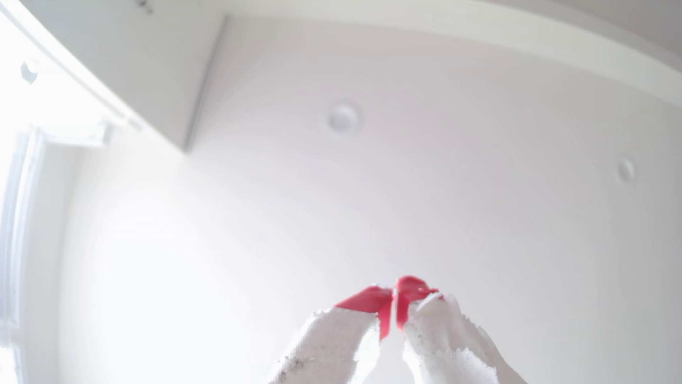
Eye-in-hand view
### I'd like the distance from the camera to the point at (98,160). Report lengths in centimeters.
51.4 centimeters.

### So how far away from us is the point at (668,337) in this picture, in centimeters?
42.3 centimeters.

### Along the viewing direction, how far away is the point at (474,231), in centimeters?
46.7 centimeters.

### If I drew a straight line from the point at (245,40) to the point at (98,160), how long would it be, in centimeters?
26.8 centimeters.

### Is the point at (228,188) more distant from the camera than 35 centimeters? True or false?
True.

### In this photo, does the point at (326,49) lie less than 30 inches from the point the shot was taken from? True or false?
True.

